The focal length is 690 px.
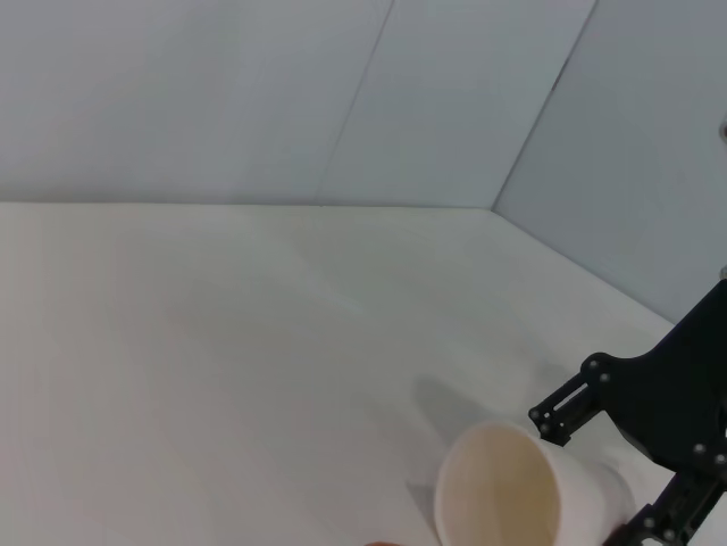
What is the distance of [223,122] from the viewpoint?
54.3cm

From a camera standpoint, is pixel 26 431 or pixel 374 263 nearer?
pixel 26 431

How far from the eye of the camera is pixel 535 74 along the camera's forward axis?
88.3 cm

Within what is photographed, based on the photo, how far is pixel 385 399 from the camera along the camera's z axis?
429mm

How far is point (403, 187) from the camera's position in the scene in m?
0.798

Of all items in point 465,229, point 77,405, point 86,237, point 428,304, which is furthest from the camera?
point 465,229

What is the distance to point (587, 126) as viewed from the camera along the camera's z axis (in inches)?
36.05

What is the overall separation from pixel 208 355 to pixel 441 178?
52.7 cm

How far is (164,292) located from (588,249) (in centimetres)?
66.1

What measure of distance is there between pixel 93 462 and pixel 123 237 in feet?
0.689

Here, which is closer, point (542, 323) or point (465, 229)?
point (542, 323)

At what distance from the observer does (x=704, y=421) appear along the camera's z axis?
295 millimetres

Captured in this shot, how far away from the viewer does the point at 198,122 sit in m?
0.526

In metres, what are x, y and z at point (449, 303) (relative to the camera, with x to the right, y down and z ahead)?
(0.083, 0.024, 0.617)

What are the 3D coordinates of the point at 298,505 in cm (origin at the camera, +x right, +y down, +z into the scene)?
(-2.6, 10.5, 31.8)

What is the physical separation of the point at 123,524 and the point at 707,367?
0.821ft

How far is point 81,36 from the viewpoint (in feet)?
1.394

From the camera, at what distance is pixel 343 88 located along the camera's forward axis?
2.052 feet

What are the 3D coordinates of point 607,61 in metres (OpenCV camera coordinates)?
(0.321, -0.274, 0.894)

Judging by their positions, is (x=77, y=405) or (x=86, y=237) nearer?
(x=77, y=405)

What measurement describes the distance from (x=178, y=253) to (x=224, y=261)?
3.4 centimetres

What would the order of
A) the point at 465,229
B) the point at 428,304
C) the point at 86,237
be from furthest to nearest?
the point at 465,229
the point at 428,304
the point at 86,237

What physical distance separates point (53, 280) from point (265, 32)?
25.2cm
